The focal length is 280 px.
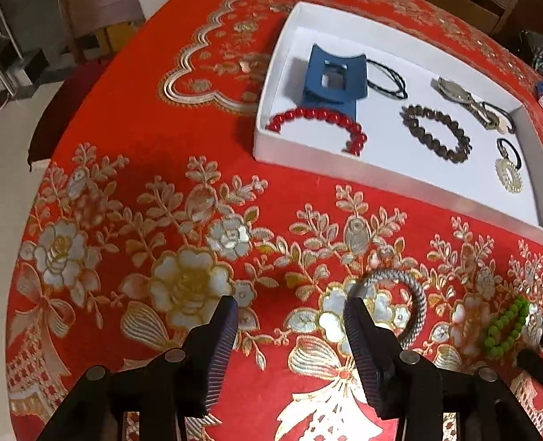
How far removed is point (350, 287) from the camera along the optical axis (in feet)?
0.535

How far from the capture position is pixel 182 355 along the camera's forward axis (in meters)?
0.076

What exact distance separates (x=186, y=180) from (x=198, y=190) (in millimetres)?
12

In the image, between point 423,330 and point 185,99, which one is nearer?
point 423,330

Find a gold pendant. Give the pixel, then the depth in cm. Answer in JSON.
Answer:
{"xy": [508, 175], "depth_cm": 22.2}

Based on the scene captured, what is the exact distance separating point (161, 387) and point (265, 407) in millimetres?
97

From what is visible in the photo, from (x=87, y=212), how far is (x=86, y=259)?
0.108 feet

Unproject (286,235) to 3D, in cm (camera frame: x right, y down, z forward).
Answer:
(0.9, 0.9, 17.1)

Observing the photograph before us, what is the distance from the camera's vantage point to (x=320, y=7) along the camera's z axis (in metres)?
0.233

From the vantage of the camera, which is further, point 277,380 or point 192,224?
point 192,224

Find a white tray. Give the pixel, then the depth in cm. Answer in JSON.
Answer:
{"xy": [402, 179], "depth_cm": 16.8}

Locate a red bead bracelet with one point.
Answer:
(318,114)

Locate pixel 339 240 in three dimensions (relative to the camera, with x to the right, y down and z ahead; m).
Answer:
(0.043, 0.013, 0.173)

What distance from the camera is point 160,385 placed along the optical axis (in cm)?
6.3

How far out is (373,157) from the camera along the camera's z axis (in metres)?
0.198

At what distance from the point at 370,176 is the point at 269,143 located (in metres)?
0.070

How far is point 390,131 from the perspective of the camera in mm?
211

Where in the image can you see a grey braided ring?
(415, 300)

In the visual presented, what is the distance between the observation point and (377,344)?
8.1 cm

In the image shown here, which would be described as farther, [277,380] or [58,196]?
[58,196]

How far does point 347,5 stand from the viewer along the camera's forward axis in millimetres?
309

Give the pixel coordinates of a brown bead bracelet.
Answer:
[438,132]
